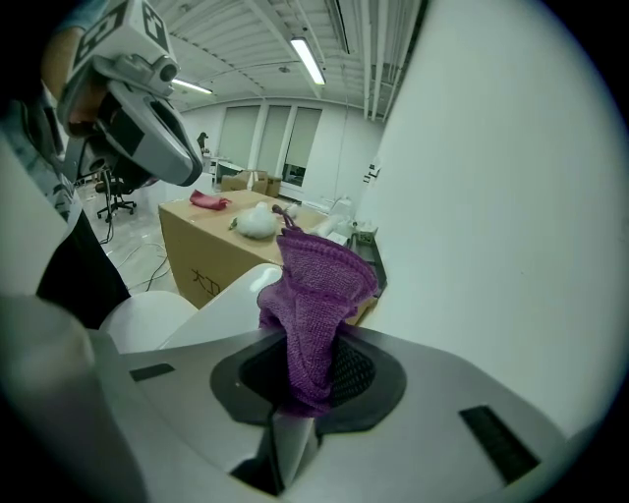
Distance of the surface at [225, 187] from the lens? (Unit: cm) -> It's roughly 265 cm from the lens.
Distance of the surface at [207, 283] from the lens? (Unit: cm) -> It's roughly 46 cm from the lens.
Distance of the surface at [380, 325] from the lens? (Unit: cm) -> It's roughly 25 cm from the lens.
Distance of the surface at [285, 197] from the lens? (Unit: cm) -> It's roughly 386 cm from the lens.
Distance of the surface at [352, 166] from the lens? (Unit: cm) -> It's roughly 317 cm from the lens.
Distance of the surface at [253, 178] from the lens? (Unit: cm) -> It's roughly 264 cm from the lens.
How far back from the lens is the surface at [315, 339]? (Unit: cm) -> It's 7 cm away.
